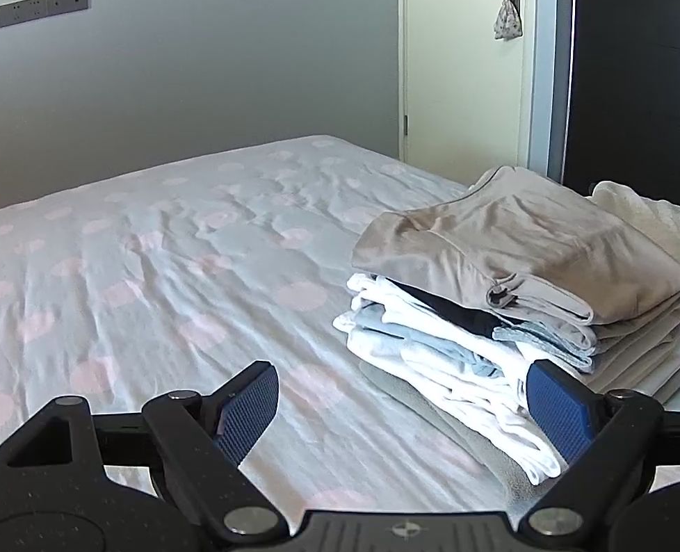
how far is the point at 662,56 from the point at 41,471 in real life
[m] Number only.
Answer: 1.86
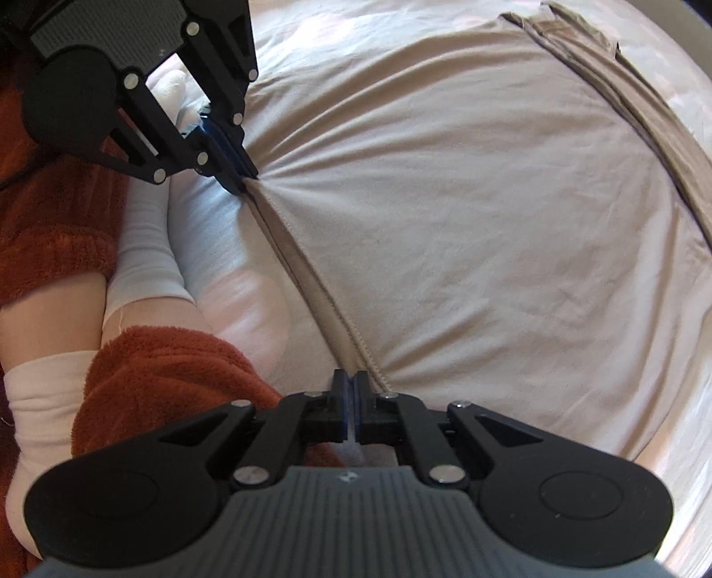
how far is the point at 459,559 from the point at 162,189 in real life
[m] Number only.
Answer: 0.27
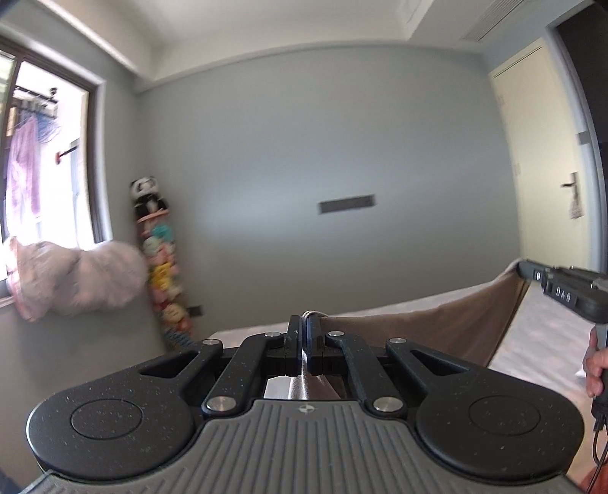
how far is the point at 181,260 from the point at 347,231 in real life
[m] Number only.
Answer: 1.35
